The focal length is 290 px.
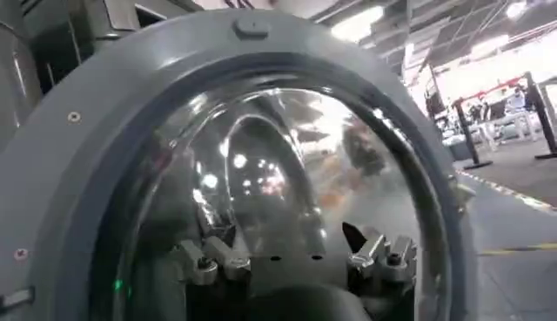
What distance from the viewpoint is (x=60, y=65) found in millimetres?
347

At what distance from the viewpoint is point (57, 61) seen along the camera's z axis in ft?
1.138

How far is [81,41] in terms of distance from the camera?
35.7 cm

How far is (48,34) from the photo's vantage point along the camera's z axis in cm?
34.4

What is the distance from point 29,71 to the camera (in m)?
0.273
